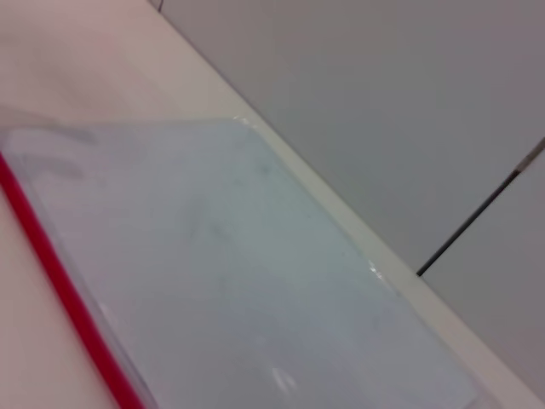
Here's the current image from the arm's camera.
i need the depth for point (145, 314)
It's about 29.7 cm away.

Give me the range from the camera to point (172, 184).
The camera is 38.7 cm from point (172, 184).

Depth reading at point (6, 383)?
Depth: 24.0 cm.

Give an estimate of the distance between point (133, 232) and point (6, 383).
They're about 12.1 cm apart.

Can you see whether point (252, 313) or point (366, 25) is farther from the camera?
Point (366, 25) sits farther back.

